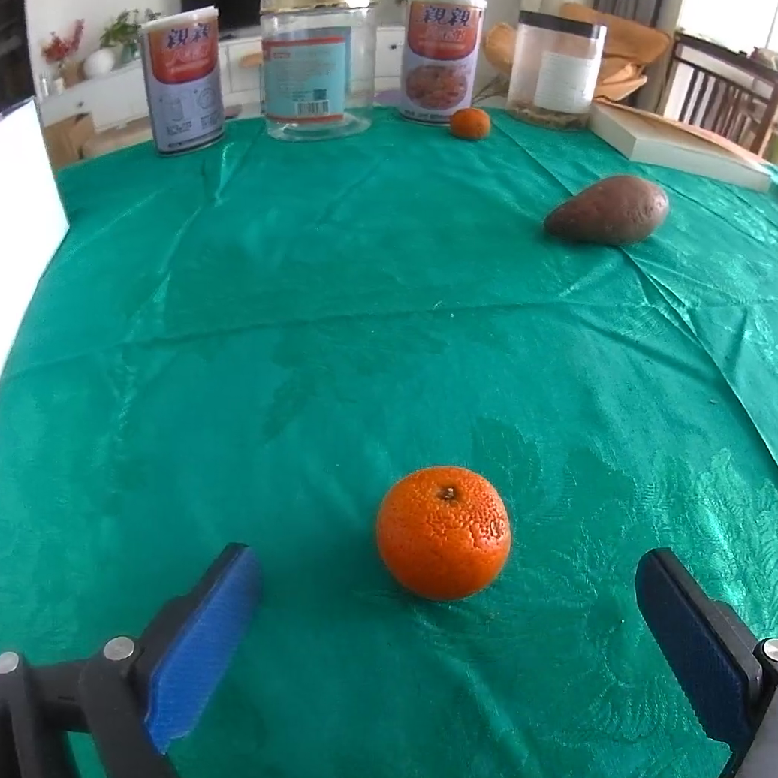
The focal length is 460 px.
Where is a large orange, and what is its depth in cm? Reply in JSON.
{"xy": [444, 552], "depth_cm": 9.9}
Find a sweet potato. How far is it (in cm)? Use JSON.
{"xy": [609, 209], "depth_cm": 20.8}
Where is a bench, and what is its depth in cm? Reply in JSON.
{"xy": [380, 283], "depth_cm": 18.9}
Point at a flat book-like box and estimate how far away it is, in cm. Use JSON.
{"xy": [676, 146], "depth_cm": 33.6}
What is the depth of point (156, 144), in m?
0.274
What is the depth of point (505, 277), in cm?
20.1
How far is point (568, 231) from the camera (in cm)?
21.7
